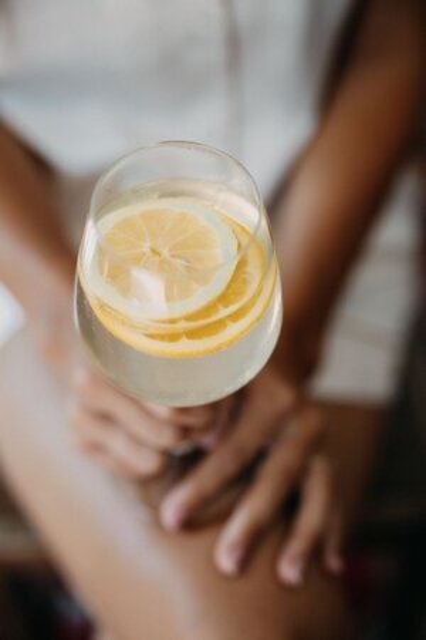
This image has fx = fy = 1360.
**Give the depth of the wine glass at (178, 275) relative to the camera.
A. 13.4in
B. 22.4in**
B

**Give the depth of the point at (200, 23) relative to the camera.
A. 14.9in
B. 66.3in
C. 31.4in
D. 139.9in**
C

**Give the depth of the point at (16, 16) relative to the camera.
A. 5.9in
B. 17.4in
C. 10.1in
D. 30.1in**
D

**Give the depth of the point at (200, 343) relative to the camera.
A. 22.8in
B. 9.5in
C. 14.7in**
A

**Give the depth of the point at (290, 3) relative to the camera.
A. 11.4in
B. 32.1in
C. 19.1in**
B

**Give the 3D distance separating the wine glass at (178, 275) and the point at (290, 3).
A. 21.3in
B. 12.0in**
B

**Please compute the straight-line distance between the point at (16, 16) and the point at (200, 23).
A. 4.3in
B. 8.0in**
A

